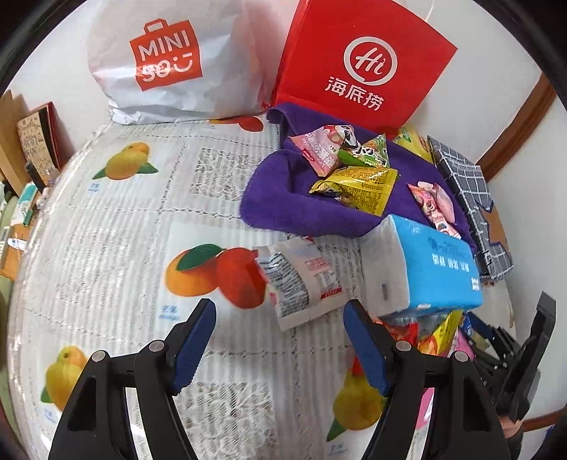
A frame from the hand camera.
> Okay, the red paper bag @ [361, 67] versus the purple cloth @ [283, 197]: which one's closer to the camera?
the purple cloth
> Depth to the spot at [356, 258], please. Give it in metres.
about 0.212 metres
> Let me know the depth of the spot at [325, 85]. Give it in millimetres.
about 253 millimetres
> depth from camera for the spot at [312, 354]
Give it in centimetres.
about 15.6 centimetres
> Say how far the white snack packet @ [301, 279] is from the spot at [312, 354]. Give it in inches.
about 2.4 inches
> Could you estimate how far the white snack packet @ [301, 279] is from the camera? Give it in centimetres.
about 16.3 centimetres
